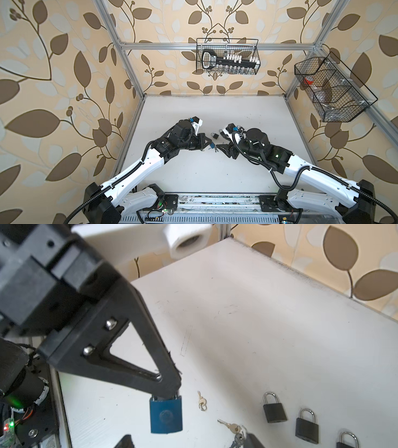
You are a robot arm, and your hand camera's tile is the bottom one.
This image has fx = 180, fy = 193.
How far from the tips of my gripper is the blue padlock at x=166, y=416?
~1.7 in
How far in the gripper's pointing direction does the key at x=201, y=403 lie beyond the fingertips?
~7.8 in
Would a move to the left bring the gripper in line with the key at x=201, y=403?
No
